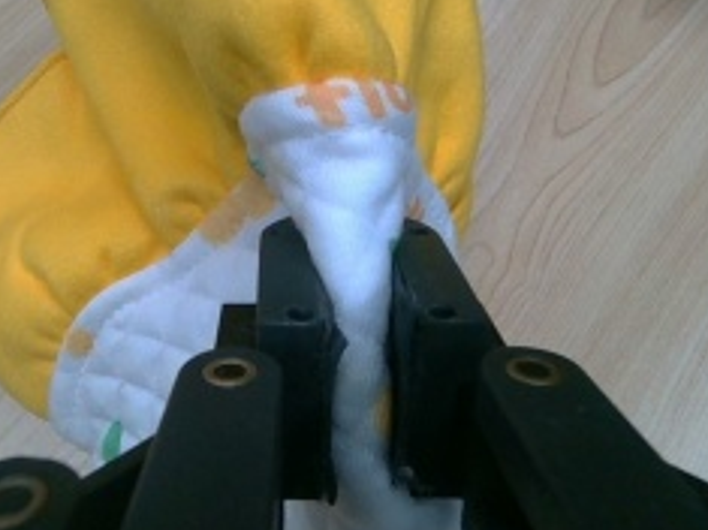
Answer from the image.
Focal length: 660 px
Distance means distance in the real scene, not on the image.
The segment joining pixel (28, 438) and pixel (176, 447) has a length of 17.1 centimeters.
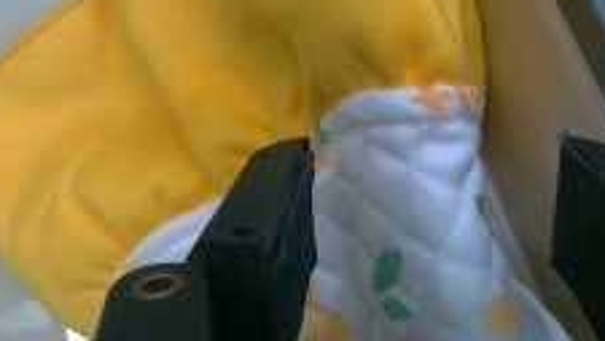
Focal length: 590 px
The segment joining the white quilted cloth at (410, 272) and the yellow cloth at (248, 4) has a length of 6.5 centimeters.
